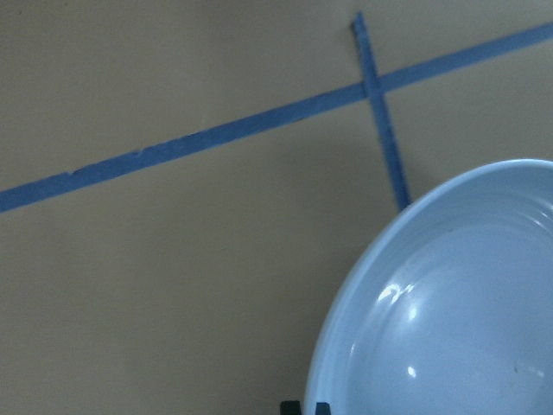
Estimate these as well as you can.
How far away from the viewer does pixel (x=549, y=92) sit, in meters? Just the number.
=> 0.240
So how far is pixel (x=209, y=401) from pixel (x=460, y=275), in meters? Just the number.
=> 0.145
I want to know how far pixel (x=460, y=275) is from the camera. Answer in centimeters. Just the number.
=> 20.6
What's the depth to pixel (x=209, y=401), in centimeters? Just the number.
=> 20.8
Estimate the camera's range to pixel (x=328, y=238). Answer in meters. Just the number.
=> 0.217
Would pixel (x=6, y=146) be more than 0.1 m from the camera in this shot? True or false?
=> True.
